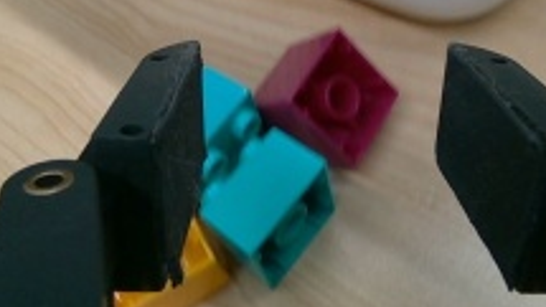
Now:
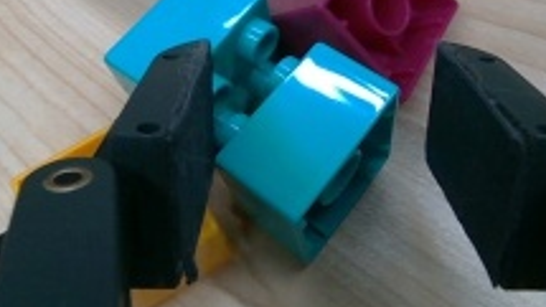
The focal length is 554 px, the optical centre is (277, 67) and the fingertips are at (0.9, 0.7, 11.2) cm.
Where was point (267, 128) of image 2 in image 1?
[238, 184]
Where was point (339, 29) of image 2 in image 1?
[302, 118]
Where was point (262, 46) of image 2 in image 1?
[249, 129]
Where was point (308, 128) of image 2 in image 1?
[268, 178]
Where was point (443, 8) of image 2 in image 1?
[387, 97]
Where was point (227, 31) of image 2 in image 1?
[223, 118]
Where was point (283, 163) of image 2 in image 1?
[245, 208]
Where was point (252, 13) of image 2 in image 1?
[242, 104]
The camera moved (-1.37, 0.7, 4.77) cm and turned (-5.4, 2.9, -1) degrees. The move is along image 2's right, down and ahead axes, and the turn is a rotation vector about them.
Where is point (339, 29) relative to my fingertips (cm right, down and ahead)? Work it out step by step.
In image 1: (302, 118)
Lens distortion: small
Without the rotation = (302, 118) rotated by (5.4, -2.9, 1) degrees = (273, 66)
Parallax in x = 273 - 339 = -66 px
Pixels from centre = 273 - 277 = -4 px
Depth = (focal length × move right - pixels from centre × move ahead) / parallax = (554 × (-1.37) - (-4) × 4.77) / (-66) = (-758.98 - (-19.08)) / (-66) = -739.9 / (-66) = 11.2 cm
Right of the camera = (x - centre x) × depth / focal length = (339 - 277) × 11.2 / 554 = 1.3 cm
Down from the camera = (y - centre y) × depth / focal length = (29 - 67) × 11.2 / 554 = -0.8 cm
Offset = (right, down, depth) - fingertips = (1.3, -0.8, 11.2) - (0.9, 0.7, 11.2) = (0.4, -1.5, 0.0) cm
Between the fingers? maybe
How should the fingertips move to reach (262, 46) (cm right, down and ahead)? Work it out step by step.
In image 1: (249, 129)
Lens distortion: small
Without the rotation = (249, 129) rotated by (5.4, -2.9, 1) degrees = (220, 76)
Parallax in x = 220 - 262 = -42 px
Pixels from centre = 220 - 277 = -57 px
Depth = (focal length × move right - pixels from centre × move ahead) / parallax = (554 × (-1.37) - (-57) × 4.77) / (-42) = (-758.98 - (-271.89)) / (-42) = -487.09 / (-42) = 11.6 cm
Right of the camera = (x - centre x) × depth / focal length = (262 - 277) × 11.6 / 554 = -0.3 cm
Down from the camera = (y - centre y) × depth / focal length = (46 - 67) × 11.6 / 554 = -0.4 cm
Offset = (right, down, depth) - fingertips = (-0.3, -0.4, 11.6) - (0.9, 0.7, 11.2) = (-1.2, -1.1, 0.4) cm
Between the fingers? maybe
